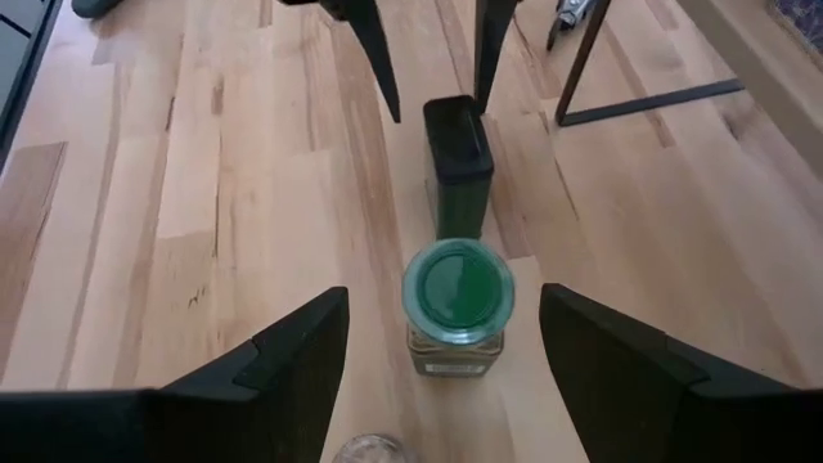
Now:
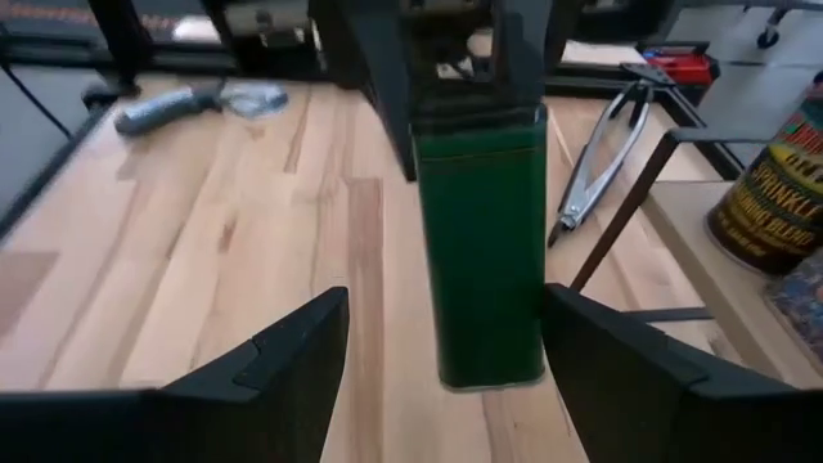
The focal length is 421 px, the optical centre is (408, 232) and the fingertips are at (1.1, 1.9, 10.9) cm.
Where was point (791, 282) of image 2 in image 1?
out of view
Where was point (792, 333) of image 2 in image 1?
[794, 32]
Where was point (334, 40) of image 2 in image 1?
out of view
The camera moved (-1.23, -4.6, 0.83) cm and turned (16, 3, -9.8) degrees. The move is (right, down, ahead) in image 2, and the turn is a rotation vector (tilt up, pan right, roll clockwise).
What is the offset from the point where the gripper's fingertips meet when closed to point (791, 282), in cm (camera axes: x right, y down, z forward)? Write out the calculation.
In image 1: out of view, so can't triangulate
Depth ~ 17.5 cm
Right of the camera ~ 16.2 cm
Down from the camera ~ 2.1 cm
From the fingertips = (right, down, depth) - fingertips = (16.2, 2.1, 17.5) - (1.1, 1.9, 10.9) = (15.1, 0.2, 6.6) cm
Between the fingers? no
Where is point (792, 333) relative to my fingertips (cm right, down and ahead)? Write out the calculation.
In image 1: (794, 32)
Lens distortion: small
Corrected for the turn = (794, 32) rotated by (-16, -3, 9.8) degrees = (748, 225)
Disparity in y = 225 - 333 = -108 px
Pixels from centre = 225 - 232 = -7 px
Depth = (focal length * move down - pixels from centre * move ahead) / disparity = (421 * (-4.6) - (-7) * 0.83) / (-108) = (-1936.6 - (-5.81)) / (-108) = -1930.79 / (-108) = 17.9 cm
Right of the camera ~ 16.6 cm
Down from the camera ~ 4.4 cm
From the fingertips = (right, down, depth) - fingertips = (16.6, 4.4, 17.9) - (1.1, 1.9, 10.9) = (15.5, 2.5, 7.0) cm
Between the fingers? no
